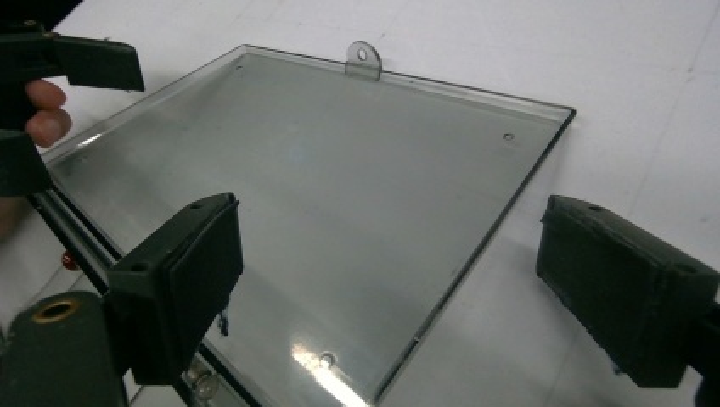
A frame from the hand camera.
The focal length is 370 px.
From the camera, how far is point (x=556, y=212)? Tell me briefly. 87 millimetres, roughly.
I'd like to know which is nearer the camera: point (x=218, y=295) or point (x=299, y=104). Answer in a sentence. It looks like point (x=218, y=295) is nearer.
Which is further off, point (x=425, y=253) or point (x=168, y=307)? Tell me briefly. Point (x=425, y=253).
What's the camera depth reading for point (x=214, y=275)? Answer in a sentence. Its depth is about 78 millimetres.
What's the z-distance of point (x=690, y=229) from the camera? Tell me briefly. About 96 millimetres.
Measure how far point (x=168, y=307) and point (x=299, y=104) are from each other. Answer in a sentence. I'd say 133 millimetres.
